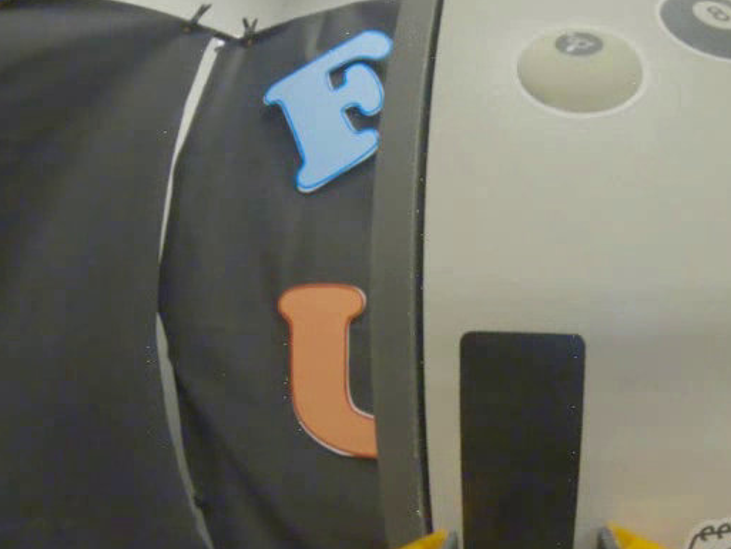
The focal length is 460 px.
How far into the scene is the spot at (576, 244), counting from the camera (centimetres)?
13.5 centimeters.
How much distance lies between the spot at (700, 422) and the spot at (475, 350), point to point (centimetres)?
8.0 centimeters.
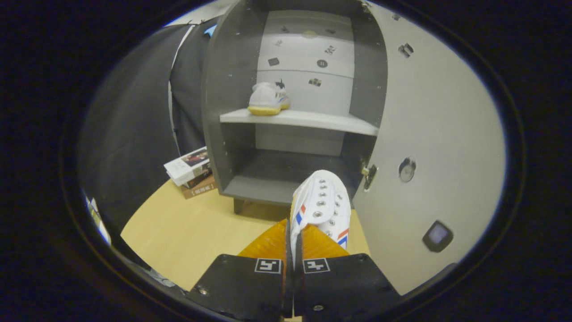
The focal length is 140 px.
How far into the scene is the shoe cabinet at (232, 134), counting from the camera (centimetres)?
35.9 centimeters.
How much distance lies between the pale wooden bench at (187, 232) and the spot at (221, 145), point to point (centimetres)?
33.3 centimeters.
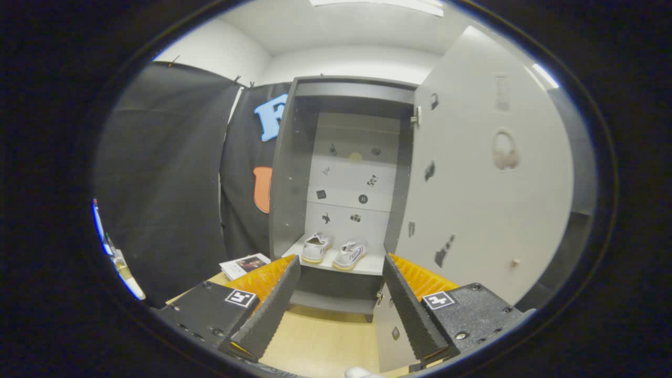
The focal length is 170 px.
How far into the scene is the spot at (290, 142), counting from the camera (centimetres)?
47.7 centimeters.
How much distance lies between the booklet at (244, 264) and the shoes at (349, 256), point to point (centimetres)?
55.3 centimeters.
